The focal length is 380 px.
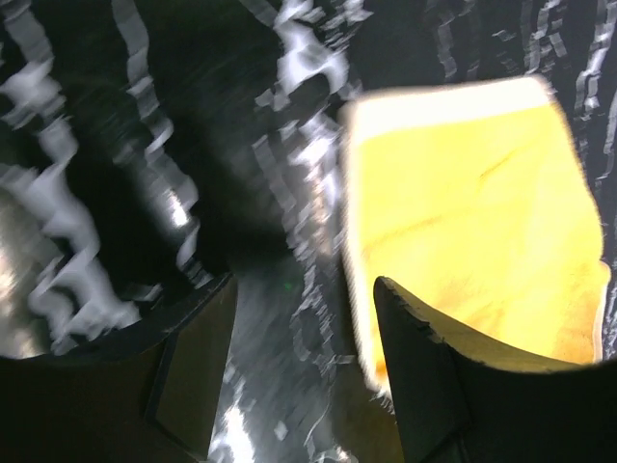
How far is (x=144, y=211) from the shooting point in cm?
13.0

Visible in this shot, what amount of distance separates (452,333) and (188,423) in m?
0.068

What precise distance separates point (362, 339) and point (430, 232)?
0.218 ft

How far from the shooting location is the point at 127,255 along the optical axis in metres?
0.131

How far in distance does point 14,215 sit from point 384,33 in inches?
5.98

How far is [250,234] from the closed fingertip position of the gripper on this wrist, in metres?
0.030

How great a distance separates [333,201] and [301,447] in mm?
135

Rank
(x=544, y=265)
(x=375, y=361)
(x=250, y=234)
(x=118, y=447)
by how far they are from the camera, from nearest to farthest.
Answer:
(x=118, y=447), (x=250, y=234), (x=375, y=361), (x=544, y=265)

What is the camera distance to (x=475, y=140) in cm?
19.7

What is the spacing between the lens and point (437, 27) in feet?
0.564

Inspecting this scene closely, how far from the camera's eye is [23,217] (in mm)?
113

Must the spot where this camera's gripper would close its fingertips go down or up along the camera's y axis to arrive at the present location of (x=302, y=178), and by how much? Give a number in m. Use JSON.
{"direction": "up", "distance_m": 0.043}

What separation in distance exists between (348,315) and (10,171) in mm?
149

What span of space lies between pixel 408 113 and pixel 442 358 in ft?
0.415

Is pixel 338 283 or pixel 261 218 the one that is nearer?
pixel 261 218

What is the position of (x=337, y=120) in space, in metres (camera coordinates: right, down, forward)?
(0.012, -0.049, 0.159)

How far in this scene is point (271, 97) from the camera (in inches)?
5.58

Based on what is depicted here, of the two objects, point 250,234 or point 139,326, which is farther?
point 250,234

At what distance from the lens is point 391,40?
161mm

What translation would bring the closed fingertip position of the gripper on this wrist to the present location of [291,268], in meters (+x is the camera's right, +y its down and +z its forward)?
(-0.006, -0.004, 0.018)

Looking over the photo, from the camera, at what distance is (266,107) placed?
0.142m

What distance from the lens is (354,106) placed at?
16.1cm

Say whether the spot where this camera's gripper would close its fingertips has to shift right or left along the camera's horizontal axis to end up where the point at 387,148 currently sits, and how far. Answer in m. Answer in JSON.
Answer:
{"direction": "right", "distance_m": 0.037}

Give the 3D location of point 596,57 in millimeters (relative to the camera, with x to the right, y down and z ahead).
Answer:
(187, -116, 243)

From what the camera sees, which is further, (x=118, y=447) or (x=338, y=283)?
(x=338, y=283)

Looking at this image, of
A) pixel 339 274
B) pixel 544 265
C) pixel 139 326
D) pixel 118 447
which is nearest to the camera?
pixel 118 447

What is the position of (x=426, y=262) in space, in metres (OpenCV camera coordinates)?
(0.063, 0.015, 0.204)
